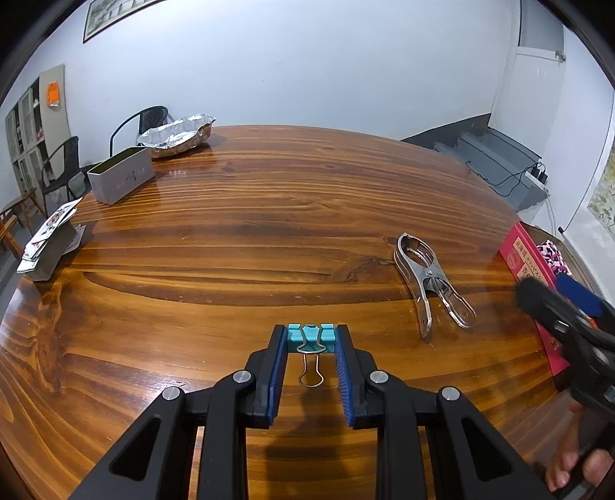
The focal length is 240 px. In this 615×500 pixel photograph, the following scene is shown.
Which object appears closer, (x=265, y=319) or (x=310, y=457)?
(x=310, y=457)

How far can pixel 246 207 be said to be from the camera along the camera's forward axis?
272mm

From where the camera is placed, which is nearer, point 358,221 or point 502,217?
point 358,221

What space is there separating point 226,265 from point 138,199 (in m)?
0.23

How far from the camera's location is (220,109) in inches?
56.03

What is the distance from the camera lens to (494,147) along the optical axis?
127.8 centimetres

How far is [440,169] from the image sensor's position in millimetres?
490

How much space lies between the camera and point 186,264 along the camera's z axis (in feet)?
0.66

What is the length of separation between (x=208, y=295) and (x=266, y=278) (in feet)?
0.17

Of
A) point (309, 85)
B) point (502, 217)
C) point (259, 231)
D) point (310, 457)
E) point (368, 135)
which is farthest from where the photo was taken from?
point (309, 85)

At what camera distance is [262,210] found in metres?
0.27

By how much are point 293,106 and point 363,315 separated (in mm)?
1770

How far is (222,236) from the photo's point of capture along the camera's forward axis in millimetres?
232

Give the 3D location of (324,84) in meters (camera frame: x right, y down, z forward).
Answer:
(0.097, -1.328, 1.298)

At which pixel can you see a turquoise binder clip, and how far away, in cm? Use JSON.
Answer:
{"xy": [311, 334], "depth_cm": 11.4}

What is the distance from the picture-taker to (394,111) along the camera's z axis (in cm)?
141.1

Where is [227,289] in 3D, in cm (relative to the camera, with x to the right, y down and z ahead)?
(-6.9, 1.5, 18.8)

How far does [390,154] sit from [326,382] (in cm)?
52.8
